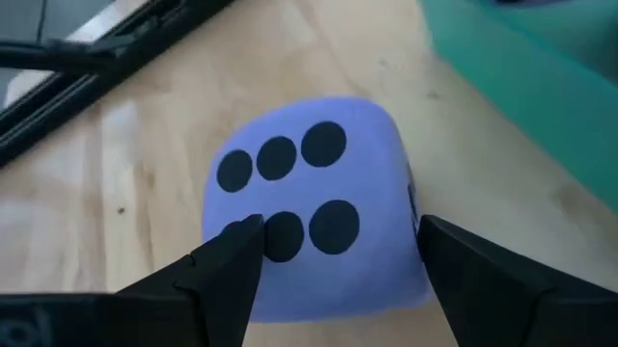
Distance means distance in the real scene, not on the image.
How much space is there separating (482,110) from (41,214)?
0.345 m

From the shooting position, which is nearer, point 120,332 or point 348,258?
point 120,332

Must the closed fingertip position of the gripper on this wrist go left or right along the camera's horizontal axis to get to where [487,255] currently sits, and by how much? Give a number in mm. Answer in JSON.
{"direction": "right", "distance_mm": 31}

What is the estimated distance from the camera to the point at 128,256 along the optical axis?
8.43 inches

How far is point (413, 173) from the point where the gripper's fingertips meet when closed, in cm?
7.1

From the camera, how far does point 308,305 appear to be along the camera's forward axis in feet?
0.327

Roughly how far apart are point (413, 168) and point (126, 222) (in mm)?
202

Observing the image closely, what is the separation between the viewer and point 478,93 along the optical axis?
164mm

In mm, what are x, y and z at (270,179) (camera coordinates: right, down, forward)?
(-15, 1, 118)

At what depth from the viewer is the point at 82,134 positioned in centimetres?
28.9

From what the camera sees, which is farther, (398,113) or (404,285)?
(398,113)

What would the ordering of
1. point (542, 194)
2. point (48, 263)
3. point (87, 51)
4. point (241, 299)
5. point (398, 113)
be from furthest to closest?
point (87, 51) > point (48, 263) > point (398, 113) > point (542, 194) > point (241, 299)

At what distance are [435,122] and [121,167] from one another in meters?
0.235

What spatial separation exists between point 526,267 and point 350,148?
0.199 feet

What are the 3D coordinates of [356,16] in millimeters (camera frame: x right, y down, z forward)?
(32, -109, 215)

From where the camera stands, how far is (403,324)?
0.459ft

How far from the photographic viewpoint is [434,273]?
9.5 cm

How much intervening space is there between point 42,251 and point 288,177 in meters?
0.256

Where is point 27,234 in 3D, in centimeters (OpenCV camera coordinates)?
(-24.1, 5.0, 26.6)

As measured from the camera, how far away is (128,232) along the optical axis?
8.75 inches

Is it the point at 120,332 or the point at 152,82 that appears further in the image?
the point at 152,82

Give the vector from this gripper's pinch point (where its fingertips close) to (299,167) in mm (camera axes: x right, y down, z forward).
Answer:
(-14, -22, 5)

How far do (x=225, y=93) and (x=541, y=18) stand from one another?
0.198 m

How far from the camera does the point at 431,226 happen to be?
0.097 meters

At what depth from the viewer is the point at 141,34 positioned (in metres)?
0.307

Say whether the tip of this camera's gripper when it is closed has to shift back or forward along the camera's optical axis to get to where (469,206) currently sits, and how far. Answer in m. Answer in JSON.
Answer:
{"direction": "forward", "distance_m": 0.038}

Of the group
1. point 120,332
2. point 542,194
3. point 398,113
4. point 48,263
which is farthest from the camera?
point 48,263
